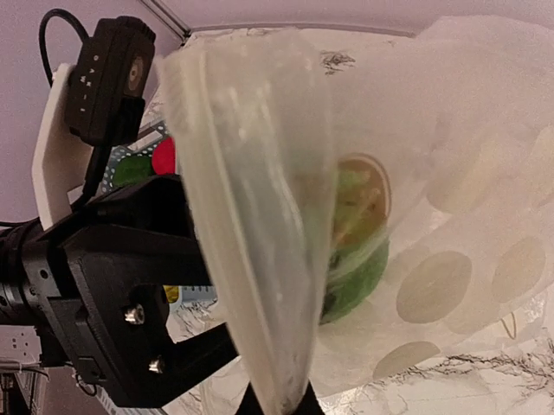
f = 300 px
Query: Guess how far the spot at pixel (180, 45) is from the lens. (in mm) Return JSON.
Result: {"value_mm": 697}
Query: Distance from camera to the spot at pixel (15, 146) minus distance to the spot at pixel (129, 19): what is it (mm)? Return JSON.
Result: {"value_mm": 372}
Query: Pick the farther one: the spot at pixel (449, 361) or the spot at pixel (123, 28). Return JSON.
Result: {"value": "spot at pixel (449, 361)"}
